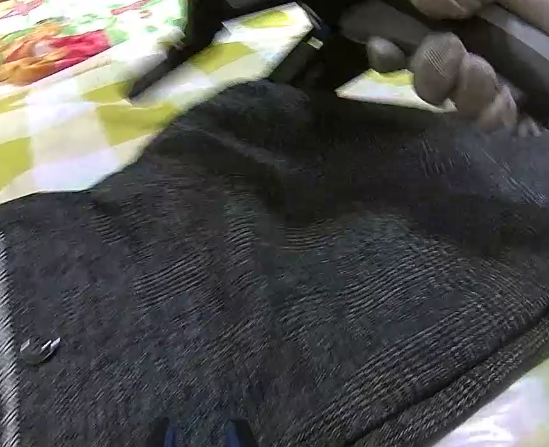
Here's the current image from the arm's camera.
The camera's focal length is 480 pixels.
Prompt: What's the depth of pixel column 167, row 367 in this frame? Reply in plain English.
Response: 15.8cm, roughly.

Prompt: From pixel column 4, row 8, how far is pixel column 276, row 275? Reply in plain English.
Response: approx 104.9cm

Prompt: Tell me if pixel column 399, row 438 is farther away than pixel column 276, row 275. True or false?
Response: false

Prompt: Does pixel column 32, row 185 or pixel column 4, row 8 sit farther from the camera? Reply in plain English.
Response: The farther one is pixel column 4, row 8.

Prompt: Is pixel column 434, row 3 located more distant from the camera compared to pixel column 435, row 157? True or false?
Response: false

